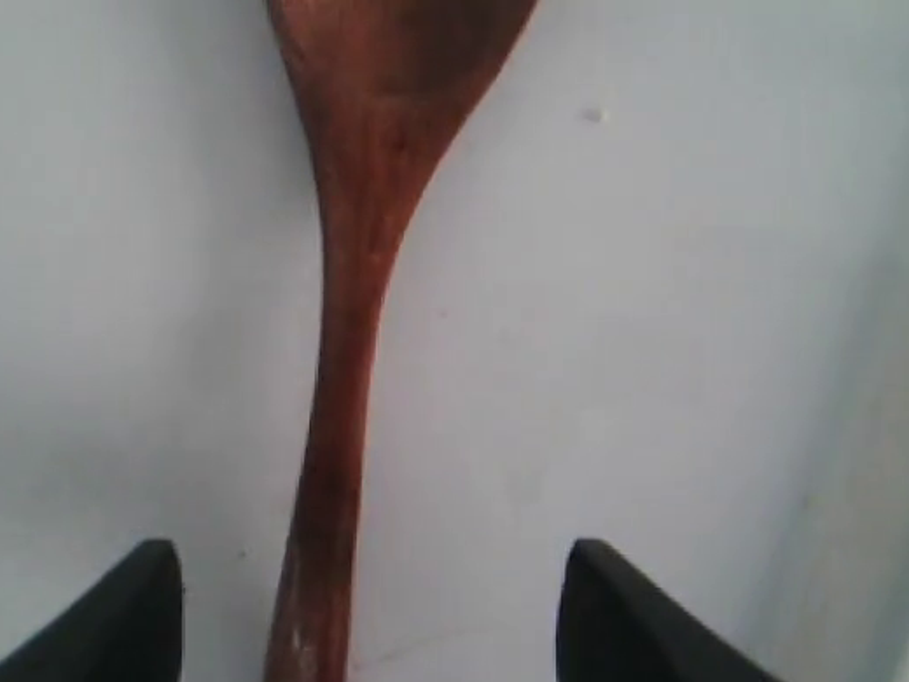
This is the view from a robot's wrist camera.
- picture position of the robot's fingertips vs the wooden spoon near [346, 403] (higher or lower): lower
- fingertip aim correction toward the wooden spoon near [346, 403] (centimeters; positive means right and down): -0.4, -2.2
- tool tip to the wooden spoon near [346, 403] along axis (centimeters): 2.5
